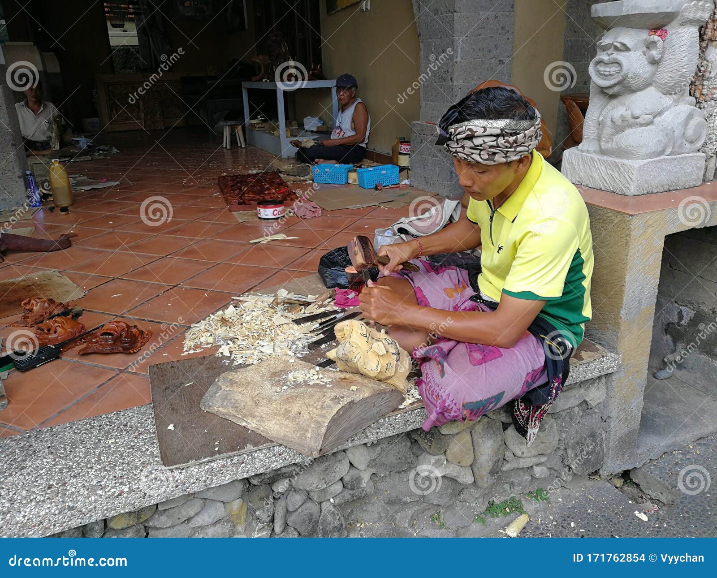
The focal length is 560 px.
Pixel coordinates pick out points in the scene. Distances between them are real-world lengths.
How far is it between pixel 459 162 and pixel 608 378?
1.31 meters

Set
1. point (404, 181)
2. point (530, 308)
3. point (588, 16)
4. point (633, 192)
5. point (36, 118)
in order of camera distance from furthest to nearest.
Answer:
point (36, 118) > point (404, 181) > point (588, 16) > point (633, 192) > point (530, 308)

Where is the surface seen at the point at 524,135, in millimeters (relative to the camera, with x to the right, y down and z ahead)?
(518, -479, 1763)

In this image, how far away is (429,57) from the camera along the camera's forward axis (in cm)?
537

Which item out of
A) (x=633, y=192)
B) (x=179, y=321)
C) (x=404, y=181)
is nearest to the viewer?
(x=633, y=192)

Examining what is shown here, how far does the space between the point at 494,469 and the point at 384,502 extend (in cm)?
51

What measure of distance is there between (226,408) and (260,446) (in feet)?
0.79

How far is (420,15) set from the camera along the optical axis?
5.38m

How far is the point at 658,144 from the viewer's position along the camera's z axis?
2.24 m

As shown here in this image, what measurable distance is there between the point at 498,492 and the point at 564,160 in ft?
5.03

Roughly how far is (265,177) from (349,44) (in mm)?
2507

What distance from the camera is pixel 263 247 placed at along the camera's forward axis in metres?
4.16

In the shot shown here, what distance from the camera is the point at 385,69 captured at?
22.1 feet

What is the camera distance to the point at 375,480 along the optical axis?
2.24 meters

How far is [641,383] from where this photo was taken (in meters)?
2.60

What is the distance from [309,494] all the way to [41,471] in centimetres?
91

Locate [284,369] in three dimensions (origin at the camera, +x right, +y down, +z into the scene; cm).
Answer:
(-29, 32, 225)

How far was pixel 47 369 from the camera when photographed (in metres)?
2.56

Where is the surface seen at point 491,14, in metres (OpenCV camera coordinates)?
(1.18, -2.42, 4.96)

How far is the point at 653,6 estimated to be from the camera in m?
2.07

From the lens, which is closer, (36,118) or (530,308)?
(530,308)

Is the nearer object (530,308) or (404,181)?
(530,308)
